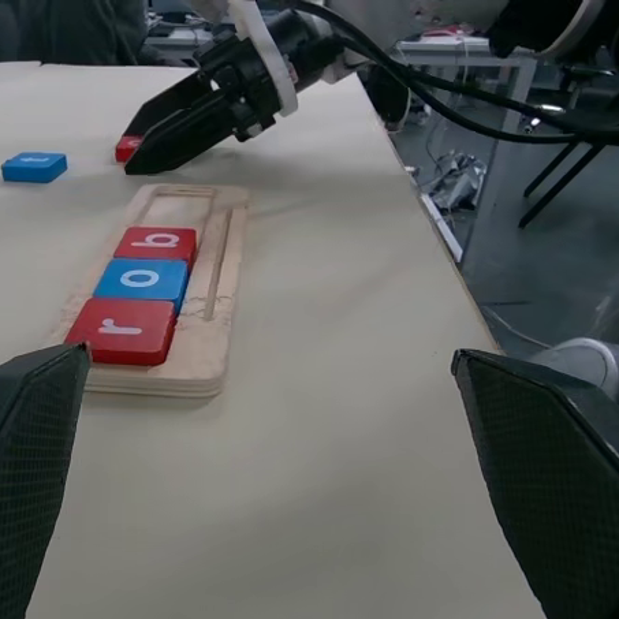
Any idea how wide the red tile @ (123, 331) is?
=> approximately 31 mm
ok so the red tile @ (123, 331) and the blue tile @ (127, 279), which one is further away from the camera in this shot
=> the blue tile
